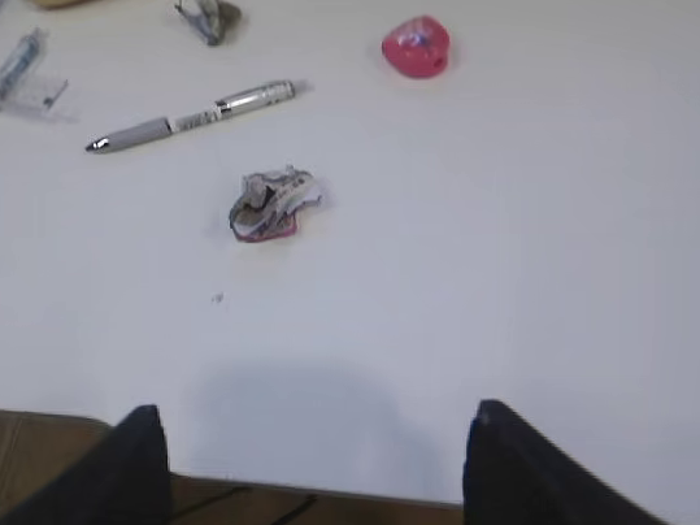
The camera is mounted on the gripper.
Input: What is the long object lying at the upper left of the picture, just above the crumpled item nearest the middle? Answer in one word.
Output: Pen
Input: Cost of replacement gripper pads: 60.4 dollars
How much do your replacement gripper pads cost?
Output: 60.4 dollars
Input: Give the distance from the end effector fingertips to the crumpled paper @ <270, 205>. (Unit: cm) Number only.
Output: 24.5
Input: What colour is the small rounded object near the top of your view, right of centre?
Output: Pinkish red
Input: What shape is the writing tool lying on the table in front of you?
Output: Long and thin
